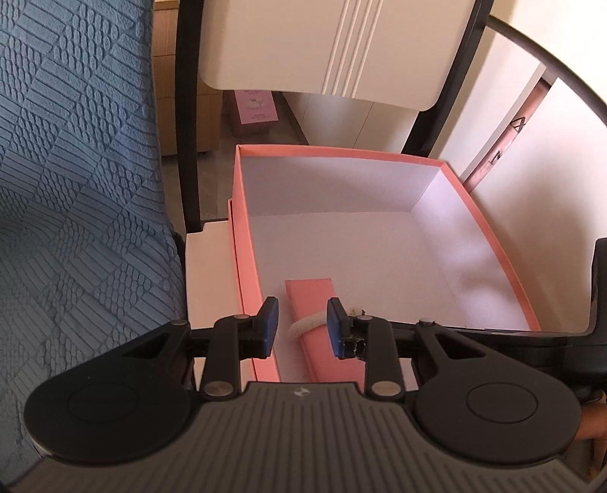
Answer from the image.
Looking at this photo, is the pink carton @ 256,108 farther from the camera than the surface at 89,110? Yes or no?
yes
what depth is the case @ 315,300 at
I need it in inches. Round it. Number only.
12
Do you think the surface at 496,154 or the blue quilted cover @ 76,190 is closer to the camera?
blue quilted cover @ 76,190
How far does the surface at 402,53 lie from the point of view of this shot? I need it in inches. Round it. Number only.
10
how far is it the blue quilted cover @ 76,190 to the case @ 315,300
I need it in inches. Round it. Number only.
13
Work out how far the surface at 355,116 is from the camera's viewpoint. I need it in inches. Round it. Number only.
28
i need the depth for the surface at 512,197
I need it in inches. Round it. Number only.
14
How far does the camera sit from the surface at 395,299? I need it in inches. Round it. Number only.
15
